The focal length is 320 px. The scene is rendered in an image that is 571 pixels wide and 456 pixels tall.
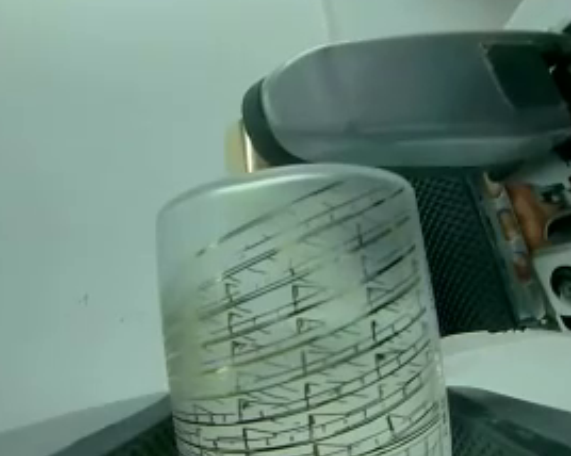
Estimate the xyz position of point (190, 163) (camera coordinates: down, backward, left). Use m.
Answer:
(-0.119, -0.574, 0.173)

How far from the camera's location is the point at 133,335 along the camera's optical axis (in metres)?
0.495

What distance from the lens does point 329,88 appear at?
0.229ft

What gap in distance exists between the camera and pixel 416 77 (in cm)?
6.8

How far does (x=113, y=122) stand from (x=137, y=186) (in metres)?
0.129

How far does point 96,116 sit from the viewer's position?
0.527 m

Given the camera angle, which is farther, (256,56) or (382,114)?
(256,56)

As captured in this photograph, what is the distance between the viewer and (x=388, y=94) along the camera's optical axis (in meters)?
0.068

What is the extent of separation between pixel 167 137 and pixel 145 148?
0.142 ft

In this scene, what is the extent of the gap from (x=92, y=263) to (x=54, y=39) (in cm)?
44.9

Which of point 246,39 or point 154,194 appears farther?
point 246,39

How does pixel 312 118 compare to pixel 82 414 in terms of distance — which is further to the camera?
pixel 82 414

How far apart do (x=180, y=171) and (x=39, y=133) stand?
26.5 centimetres

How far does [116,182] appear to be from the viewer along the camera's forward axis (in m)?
0.525

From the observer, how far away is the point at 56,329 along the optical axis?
45.4cm

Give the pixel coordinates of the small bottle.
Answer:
[305,359]

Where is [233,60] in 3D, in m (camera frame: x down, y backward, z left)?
(-0.352, -0.635, 0.113)

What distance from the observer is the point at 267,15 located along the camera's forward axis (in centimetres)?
68.3
